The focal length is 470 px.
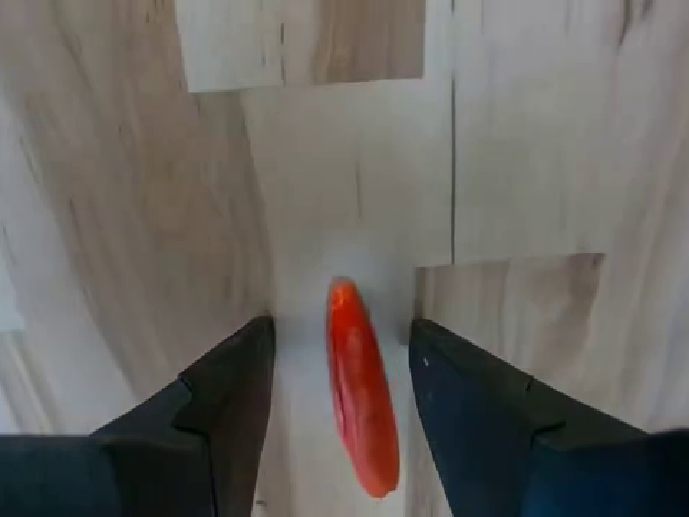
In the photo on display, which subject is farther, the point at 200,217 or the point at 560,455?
the point at 200,217

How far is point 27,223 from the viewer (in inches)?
3.42

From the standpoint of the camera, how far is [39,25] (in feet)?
0.24

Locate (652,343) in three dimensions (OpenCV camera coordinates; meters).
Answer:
(0.076, 0.021, 0.121)

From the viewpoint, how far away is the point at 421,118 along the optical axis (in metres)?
0.09

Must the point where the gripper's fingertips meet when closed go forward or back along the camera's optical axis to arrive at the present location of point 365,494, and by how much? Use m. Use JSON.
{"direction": "forward", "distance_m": 0.022}

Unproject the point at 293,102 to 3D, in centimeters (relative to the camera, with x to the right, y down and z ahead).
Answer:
(-0.9, -2.8, 8.5)

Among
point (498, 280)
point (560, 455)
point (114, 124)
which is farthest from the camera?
point (498, 280)

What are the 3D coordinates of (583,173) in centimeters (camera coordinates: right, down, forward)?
(4.8, -1.7, 9.8)

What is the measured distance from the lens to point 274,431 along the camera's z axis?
118 millimetres

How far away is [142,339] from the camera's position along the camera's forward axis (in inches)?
4.00

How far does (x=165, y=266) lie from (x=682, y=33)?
0.11m

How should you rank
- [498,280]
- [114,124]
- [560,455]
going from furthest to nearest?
[498,280] > [114,124] > [560,455]

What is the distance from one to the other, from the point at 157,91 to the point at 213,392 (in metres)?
0.05

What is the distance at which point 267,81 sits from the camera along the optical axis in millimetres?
82

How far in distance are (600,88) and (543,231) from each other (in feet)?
0.10

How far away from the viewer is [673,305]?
0.12 metres

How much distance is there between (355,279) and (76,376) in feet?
0.23

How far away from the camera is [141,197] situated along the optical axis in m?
0.09

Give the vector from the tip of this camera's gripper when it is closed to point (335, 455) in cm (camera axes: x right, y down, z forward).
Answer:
(-0.3, 3.3, 1.5)

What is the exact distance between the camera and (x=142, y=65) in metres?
0.08

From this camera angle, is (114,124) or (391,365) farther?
(391,365)

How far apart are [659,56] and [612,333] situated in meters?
0.06

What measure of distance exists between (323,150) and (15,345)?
81 mm

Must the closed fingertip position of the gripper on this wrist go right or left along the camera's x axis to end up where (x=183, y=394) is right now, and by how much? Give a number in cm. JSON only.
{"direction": "left", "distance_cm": 2.4}

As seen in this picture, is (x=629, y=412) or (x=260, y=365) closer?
(x=260, y=365)

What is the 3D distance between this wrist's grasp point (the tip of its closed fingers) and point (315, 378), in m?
0.01
